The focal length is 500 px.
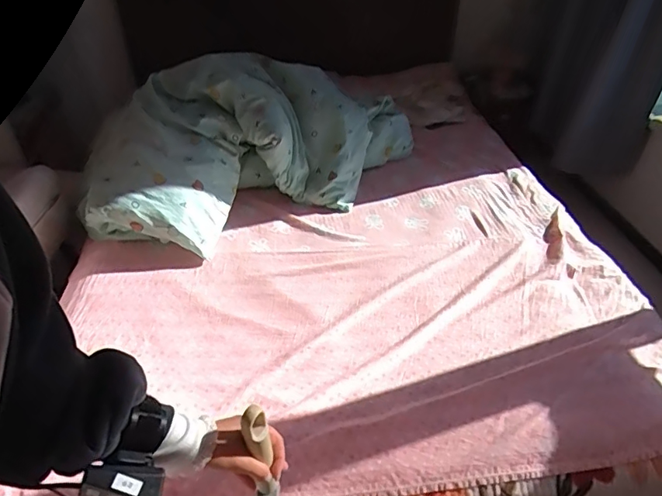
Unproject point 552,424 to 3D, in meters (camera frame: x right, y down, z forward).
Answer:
(0.441, 0.351, 0.995)

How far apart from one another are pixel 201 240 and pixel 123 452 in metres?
0.919

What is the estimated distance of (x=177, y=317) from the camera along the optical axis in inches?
47.97

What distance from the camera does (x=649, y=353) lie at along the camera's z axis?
115.1cm

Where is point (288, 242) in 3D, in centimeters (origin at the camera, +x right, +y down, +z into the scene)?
(-12.2, -1.7, 142.6)

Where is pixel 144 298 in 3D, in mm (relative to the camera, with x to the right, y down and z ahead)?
(-466, 127, 1252)

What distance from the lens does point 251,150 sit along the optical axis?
1.613 metres

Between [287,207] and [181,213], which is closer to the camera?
[181,213]

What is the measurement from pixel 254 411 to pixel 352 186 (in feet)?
3.738

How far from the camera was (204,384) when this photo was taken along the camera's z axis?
42.05 inches

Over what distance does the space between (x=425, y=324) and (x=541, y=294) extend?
321 millimetres

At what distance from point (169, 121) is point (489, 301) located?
1.018 m

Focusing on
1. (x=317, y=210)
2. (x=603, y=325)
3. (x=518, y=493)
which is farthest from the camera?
(x=317, y=210)

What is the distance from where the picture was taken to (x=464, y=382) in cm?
106.5

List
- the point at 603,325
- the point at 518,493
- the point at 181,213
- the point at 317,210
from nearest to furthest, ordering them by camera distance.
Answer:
the point at 518,493 → the point at 603,325 → the point at 181,213 → the point at 317,210

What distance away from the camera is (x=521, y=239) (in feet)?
4.639

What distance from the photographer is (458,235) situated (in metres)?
1.456

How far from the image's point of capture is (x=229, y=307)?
1250mm

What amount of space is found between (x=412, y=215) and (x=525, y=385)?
63.2 cm

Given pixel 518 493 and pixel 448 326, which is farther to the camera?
pixel 448 326

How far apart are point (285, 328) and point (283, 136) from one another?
62.3 centimetres

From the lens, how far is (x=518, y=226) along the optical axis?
1503mm

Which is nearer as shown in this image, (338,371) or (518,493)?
(518,493)
